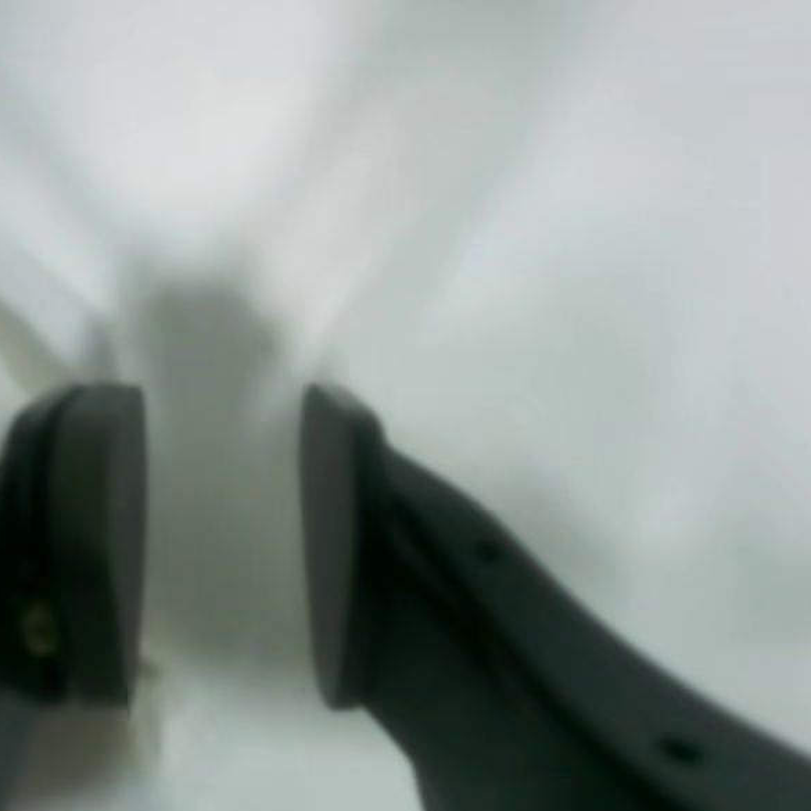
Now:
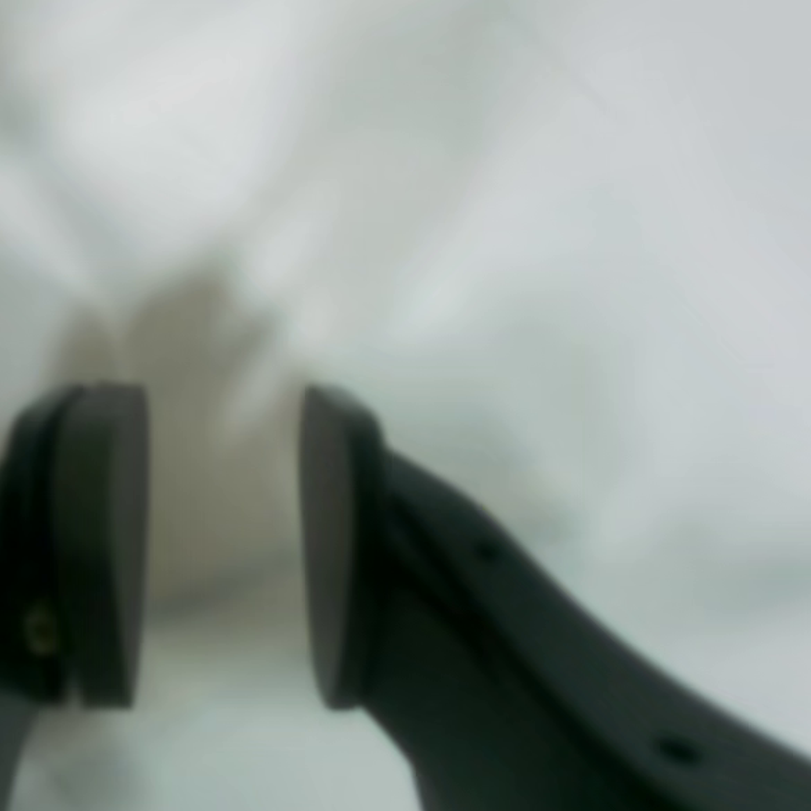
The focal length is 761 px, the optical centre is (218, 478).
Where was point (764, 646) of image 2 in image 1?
[270, 784]
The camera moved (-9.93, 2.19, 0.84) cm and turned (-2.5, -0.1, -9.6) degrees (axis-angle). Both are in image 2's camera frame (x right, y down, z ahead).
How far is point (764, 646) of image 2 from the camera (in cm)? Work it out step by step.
Match in image 1: (270, 784)
Lens distortion: small
With the camera's turn undone = (270, 784) rotated by (2.5, 0.1, 9.6) degrees = (222, 751)
Parallax in x = 222 − 764 = -542 px
Pixels from centre = 222 − 218 = 4 px
Depth = (focal length × move right − pixels from centre × move ahead) / parallax = (761 × (-9.93) − 4 × 0.84) / (-542) = (-7556.73 − 3.36) / (-542) = -7560.09 / (-542) = 13.9 cm
